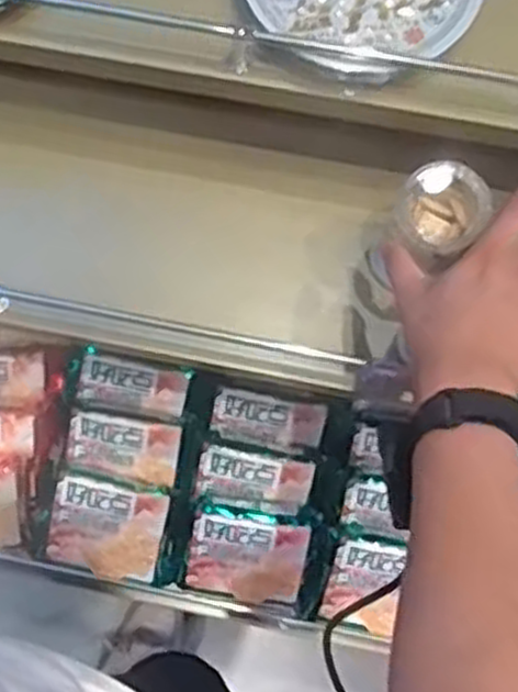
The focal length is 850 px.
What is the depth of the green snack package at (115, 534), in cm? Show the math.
Endpoints: (51, 517), (161, 542)
True size ≈ 12.3 cm
Apparent size = √((161 - 51)² + (542 - 517)²) = 113 px
Depth = focal length × true size / apparent size = 850 × 12.3 / 113 = 92.5 cm
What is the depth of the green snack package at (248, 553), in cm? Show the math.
Endpoints: (188, 544), (305, 564)
True size ≈ 12.8 cm
Apparent size = √((305 - 188)² + (564 - 544)²) = 119 px
Depth = focal length × true size / apparent size = 850 × 12.8 / 119 = 91.4 cm
